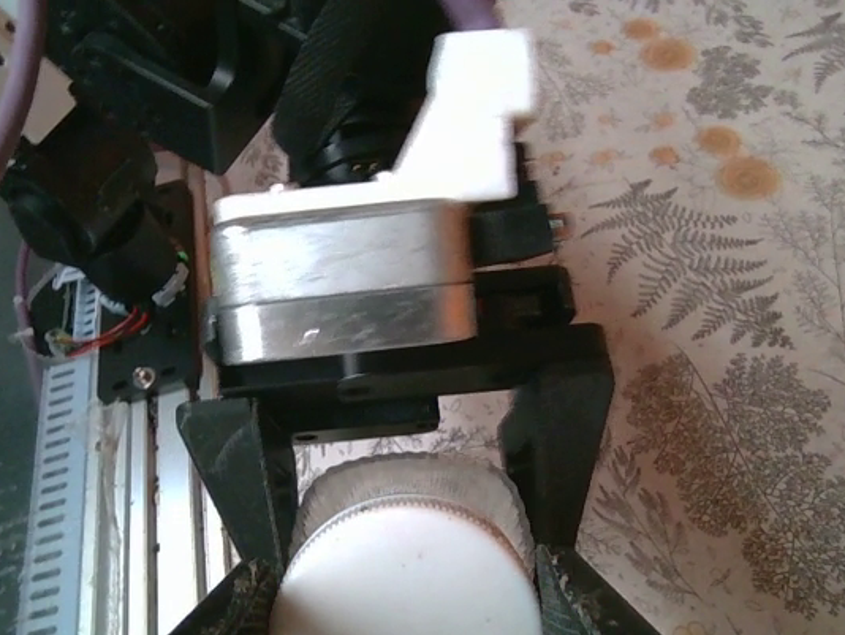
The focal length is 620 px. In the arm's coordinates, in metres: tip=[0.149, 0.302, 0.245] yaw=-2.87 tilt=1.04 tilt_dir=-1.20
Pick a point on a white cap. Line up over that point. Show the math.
White cap: at (404, 634)
Spot straight below the gripper: (402, 584)
Gap right in the image ~ 0.001 m
Gap up in the image ~ -0.009 m
Image right, in the arm's axes = (cos(yaw), sin(yaw)) = (cos(-2.87), sin(-2.87)) = (-0.963, -0.268)
Image up, in the arm's axes = (-sin(yaw), cos(yaw)) = (0.268, -0.963)
Move = gap right * image right + gap up * image up = 0.001 * (-0.963, -0.268) + (-0.009) * (0.268, -0.963) = (-0.003, 0.008) m
New position = tip + move = (0.149, 0.302) + (-0.003, 0.008) = (0.146, 0.310) m
Length of the move = sqrt((-0.003)**2 + 0.008**2) = 0.009 m
Lined up to begin with (within 0.02 m)? 0.009 < 0.02, so yes
